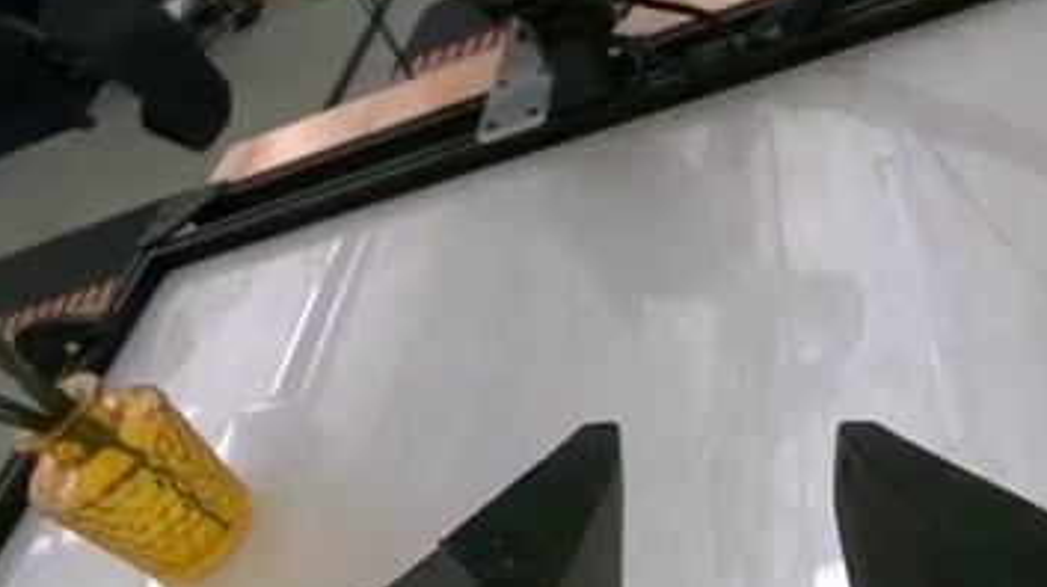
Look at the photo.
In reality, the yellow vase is ninety-nine millimetres wide.
